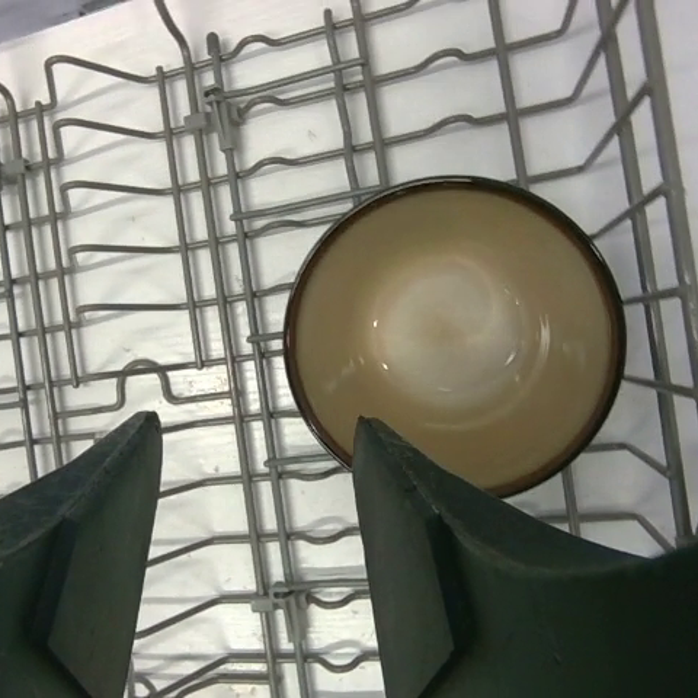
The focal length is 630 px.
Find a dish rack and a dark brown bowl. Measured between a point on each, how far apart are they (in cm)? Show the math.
Dish rack: pixel (34, 262), depth ≈ 33.4 cm
Dark brown bowl: pixel (458, 330), depth ≈ 26.3 cm
Difference across the image ≈ 20.7 cm
Depth difference = 33.4 − 26.3 = 7.1 cm
Total distance = √(difference across the image² + depth difference²) = √(20.7² + 7.1²) = 21.9 cm
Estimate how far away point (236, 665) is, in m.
0.307
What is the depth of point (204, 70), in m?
0.307
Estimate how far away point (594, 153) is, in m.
0.240
